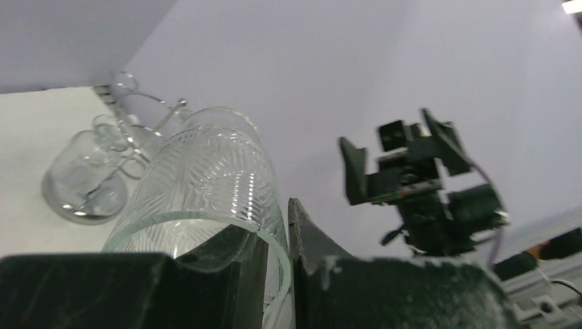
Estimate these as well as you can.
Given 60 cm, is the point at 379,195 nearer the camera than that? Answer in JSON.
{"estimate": true}
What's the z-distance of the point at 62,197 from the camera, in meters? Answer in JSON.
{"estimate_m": 0.527}
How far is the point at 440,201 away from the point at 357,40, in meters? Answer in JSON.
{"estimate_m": 0.456}
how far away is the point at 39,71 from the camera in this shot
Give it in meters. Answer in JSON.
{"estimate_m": 0.600}
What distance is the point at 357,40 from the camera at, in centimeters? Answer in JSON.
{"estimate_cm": 67.5}
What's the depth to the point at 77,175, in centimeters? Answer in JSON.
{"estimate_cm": 41.8}
